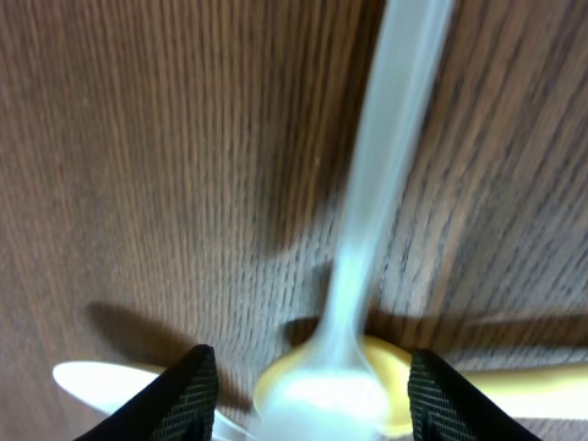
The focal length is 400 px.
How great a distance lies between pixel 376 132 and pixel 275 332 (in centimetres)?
7.0

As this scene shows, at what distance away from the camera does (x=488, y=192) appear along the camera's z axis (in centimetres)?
8.1

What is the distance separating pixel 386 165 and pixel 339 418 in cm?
7.8

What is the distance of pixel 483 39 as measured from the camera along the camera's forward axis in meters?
0.069

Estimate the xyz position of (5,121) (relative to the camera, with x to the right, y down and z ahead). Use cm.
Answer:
(-8.4, -2.9, 11.9)

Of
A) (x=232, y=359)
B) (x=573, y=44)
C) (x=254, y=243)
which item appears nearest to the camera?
(x=573, y=44)

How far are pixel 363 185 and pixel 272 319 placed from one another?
0.175 ft

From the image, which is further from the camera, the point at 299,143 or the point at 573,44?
the point at 299,143

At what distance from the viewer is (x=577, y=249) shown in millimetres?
80

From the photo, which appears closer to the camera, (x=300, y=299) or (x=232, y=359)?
(x=300, y=299)

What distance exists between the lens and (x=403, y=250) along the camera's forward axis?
9.4 cm

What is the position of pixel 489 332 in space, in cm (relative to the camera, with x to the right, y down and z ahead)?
(4.9, 2.8, 9.7)

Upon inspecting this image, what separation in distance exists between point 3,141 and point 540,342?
0.527 feet

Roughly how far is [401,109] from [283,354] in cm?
8.3

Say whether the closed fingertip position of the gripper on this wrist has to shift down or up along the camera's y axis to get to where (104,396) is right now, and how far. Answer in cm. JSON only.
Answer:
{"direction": "down", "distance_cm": 2.9}

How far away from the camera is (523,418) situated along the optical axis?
105 millimetres

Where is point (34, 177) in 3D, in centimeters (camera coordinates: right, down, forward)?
(-8.1, -1.4, 12.7)

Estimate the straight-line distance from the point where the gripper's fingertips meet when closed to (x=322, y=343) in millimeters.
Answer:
17

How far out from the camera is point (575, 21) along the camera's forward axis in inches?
2.48

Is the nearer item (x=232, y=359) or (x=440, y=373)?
(x=440, y=373)

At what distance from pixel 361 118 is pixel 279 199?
0.096ft

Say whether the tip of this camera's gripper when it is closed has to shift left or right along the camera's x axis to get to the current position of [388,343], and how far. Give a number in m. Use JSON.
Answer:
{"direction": "right", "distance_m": 0.022}

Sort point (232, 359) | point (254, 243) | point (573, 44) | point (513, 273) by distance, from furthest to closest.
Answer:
point (232, 359) > point (254, 243) > point (513, 273) > point (573, 44)

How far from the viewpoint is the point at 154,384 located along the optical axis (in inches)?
2.87

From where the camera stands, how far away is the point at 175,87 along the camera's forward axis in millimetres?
93

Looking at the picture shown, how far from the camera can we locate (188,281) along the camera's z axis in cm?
12.5

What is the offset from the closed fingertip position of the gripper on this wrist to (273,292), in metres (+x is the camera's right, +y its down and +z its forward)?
(-0.010, -0.014, 0.020)
